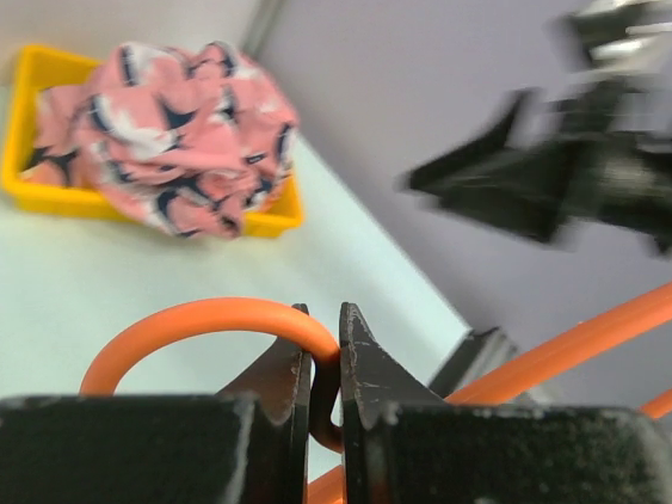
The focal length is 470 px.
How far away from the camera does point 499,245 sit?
31.45 inches

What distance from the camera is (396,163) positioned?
853 mm

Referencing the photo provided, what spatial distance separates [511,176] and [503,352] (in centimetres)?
62.9

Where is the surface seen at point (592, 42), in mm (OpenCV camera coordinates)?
(163, -133, 297)

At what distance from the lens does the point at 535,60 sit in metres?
0.657

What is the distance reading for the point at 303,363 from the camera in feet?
0.321

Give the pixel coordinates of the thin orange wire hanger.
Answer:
(210,315)

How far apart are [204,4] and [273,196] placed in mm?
366

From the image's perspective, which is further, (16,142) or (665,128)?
(665,128)

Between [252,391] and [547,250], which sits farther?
[547,250]

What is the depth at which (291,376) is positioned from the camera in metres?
0.089

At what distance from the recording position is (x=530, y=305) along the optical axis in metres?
0.806

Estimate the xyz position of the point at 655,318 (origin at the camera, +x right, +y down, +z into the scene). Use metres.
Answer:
(0.087, 0.018, 0.126)

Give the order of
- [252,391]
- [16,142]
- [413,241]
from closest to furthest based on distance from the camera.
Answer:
[252,391] < [16,142] < [413,241]

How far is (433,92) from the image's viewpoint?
2.499ft

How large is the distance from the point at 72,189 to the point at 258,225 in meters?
0.238

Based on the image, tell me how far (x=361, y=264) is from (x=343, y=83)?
339 mm

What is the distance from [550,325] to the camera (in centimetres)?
79.7
